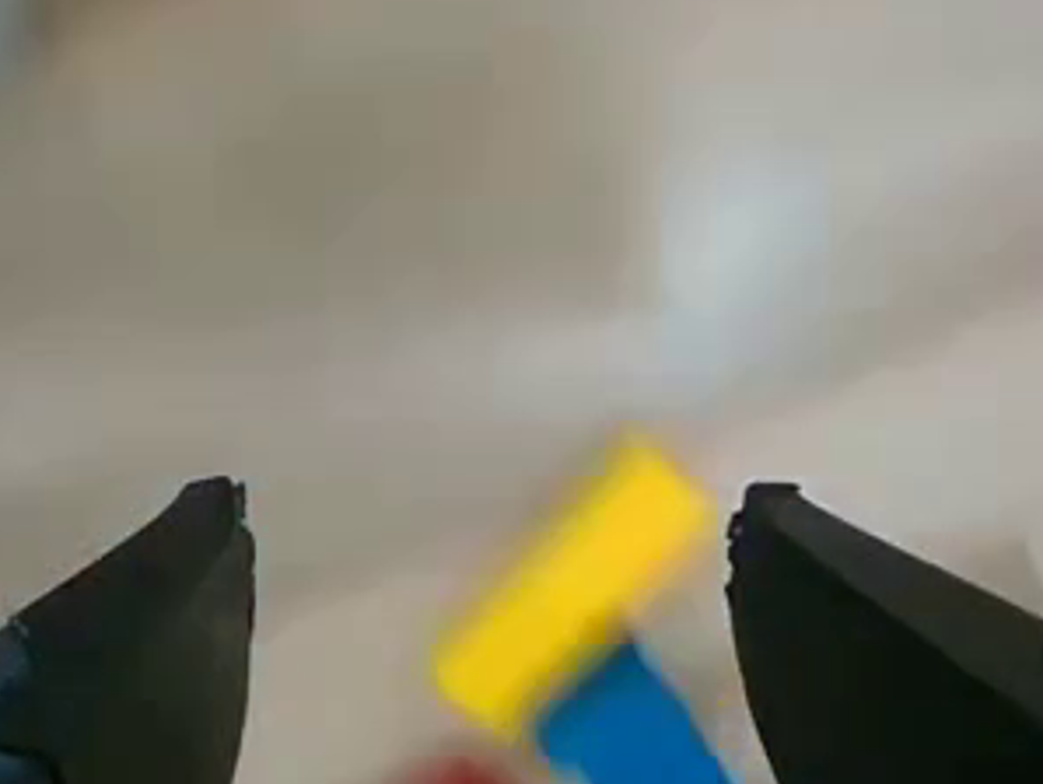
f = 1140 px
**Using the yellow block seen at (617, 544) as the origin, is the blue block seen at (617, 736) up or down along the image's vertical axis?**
down

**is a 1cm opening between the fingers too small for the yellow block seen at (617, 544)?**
Yes

